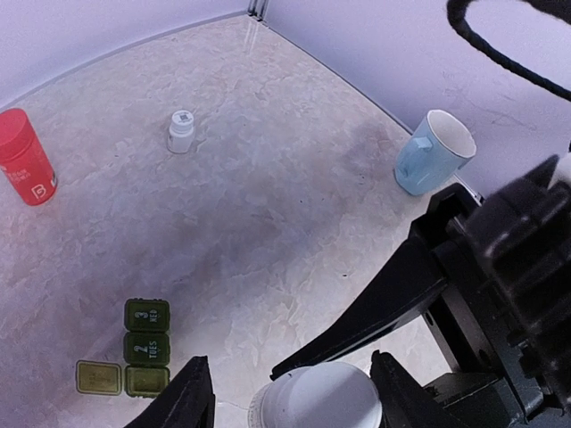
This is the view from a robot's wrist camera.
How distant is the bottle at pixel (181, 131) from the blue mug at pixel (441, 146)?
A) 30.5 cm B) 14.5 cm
A
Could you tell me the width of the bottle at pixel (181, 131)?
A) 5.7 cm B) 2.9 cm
B
